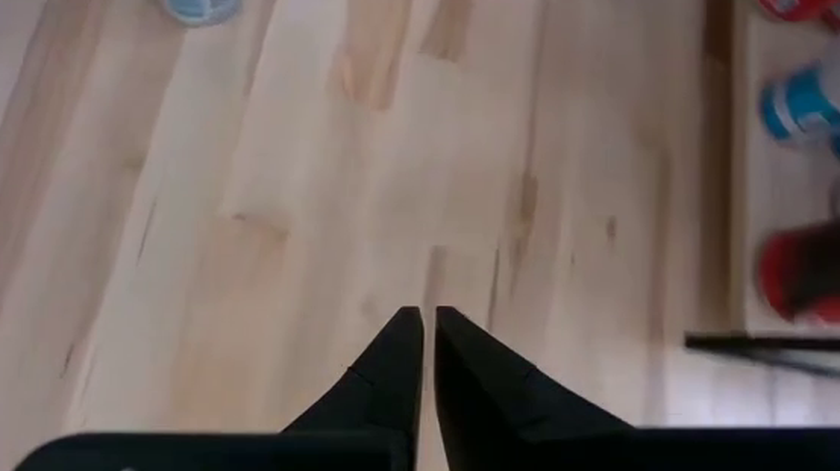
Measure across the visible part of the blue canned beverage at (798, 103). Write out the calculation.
Real span ≈ 4.1 cm
Endpoints: (787, 79), (813, 136)
Apparent span = √((813 - 787)² + (136 - 79)²) = 63 px
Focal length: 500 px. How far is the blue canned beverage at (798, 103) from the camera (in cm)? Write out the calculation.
Distance from the camera = focal length × real span / apparent span = 500 × 4.1 / 63 = 32.5 cm
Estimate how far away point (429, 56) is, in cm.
33.7
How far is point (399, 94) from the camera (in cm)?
32.6
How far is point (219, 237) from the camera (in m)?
0.28
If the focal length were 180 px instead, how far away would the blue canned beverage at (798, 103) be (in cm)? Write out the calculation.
Distance from the camera = focal length × real span / apparent span = 180 × 4.1 / 63 = 11.7 cm
